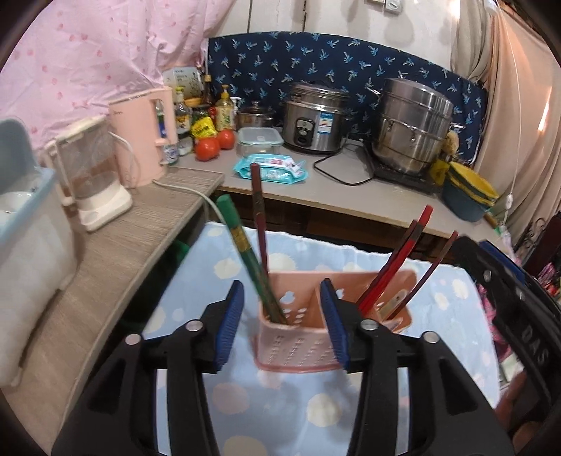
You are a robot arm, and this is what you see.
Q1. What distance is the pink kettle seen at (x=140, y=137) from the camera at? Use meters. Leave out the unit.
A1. 0.410

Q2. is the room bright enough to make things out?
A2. yeah, it's well lit, with bright light coming in around the curtains.

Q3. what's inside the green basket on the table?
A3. the basket is actually pink, and it's holding a few long chopstick-like sticks in green, red and brown.

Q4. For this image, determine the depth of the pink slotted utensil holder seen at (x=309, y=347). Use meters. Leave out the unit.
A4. 0.188

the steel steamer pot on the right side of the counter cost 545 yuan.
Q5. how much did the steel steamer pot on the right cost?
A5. it cost 545 yuan.

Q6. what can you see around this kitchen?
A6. basket with sticks, polka dot tablecloth, metal pots, bottles, tomatoes, blender, pink kettle, wipes pack, bowl, curtains, gripper

